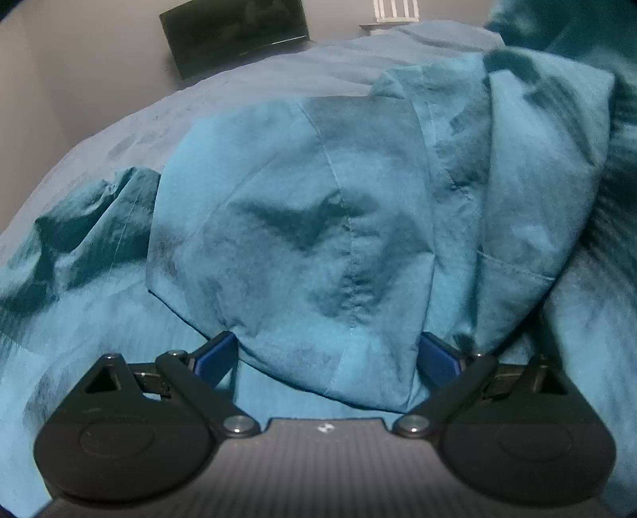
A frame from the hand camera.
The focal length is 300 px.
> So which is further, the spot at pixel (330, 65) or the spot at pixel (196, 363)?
spot at pixel (330, 65)
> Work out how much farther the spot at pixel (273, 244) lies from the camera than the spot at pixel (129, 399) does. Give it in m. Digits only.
0.087
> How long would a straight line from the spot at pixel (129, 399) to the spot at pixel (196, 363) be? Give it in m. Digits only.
0.036
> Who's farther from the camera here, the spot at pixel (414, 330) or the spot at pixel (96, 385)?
spot at pixel (414, 330)
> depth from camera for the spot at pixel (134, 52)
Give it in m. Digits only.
1.182
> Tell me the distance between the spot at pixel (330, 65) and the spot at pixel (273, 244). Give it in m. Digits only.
0.615
